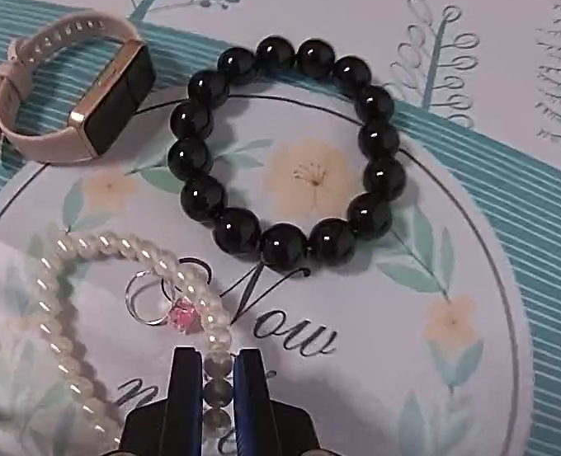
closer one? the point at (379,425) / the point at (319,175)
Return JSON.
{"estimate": "point at (379,425)"}

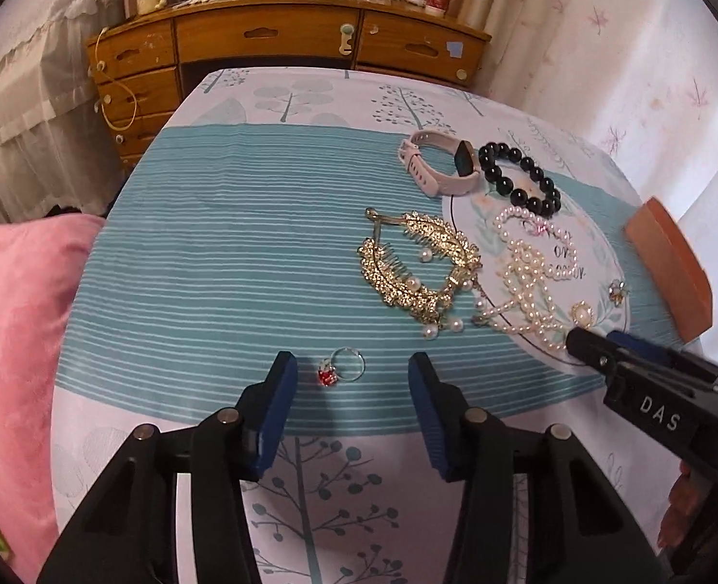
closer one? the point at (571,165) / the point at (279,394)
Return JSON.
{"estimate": "point at (279,394)"}

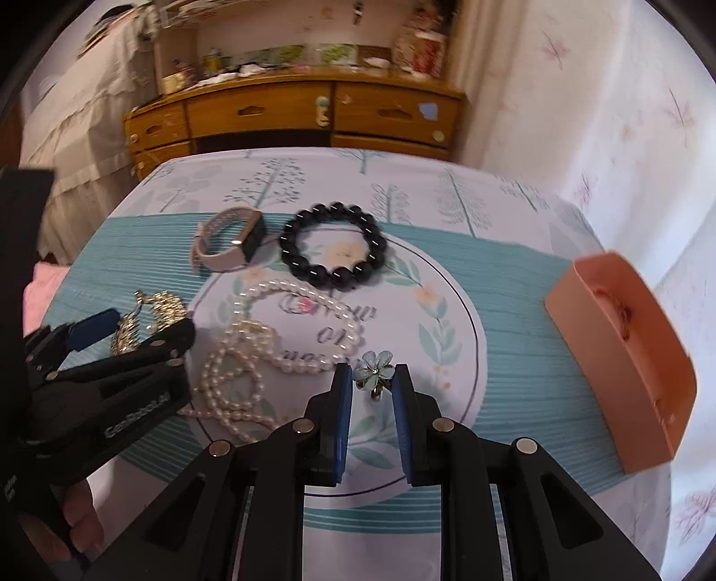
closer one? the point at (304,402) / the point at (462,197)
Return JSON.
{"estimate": "point at (304,402)"}

